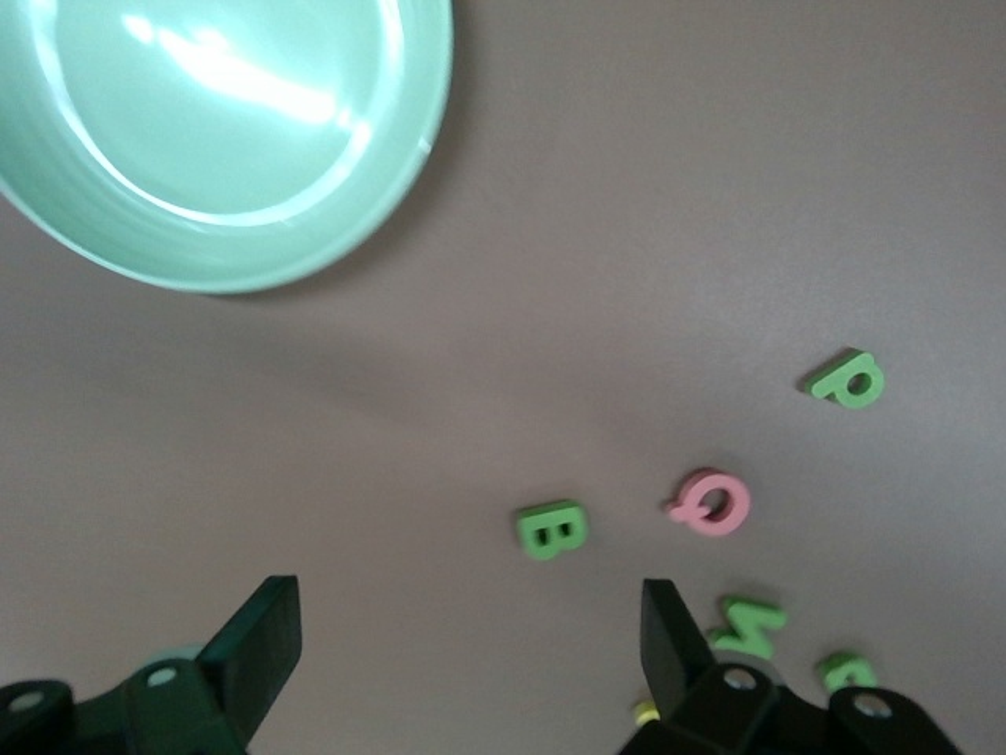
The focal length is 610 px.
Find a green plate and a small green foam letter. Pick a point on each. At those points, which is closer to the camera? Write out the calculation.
Green plate: at (208, 145), depth ~ 25.8 cm
Small green foam letter: at (554, 527), depth ~ 30.1 cm
Compare the depths: 25.8 < 30.1
Closer: green plate
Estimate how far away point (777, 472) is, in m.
0.303
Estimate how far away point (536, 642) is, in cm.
32.3
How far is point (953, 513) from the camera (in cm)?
30.9
